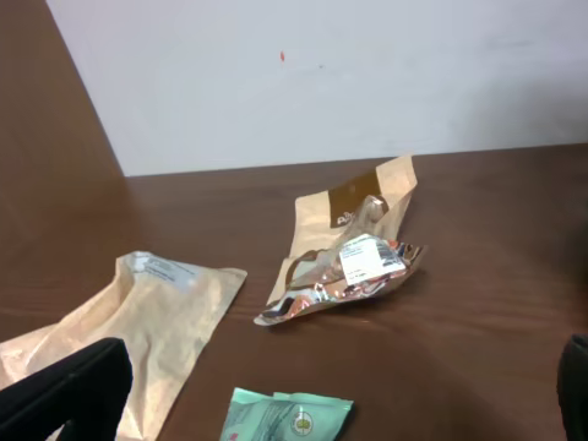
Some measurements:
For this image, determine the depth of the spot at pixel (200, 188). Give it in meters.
0.654 m
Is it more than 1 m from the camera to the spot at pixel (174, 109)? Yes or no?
no
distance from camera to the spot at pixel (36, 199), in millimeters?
598 mm
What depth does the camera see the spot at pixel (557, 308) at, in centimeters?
30.2 cm
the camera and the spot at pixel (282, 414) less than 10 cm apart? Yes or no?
no
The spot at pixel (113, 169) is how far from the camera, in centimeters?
73.9 cm
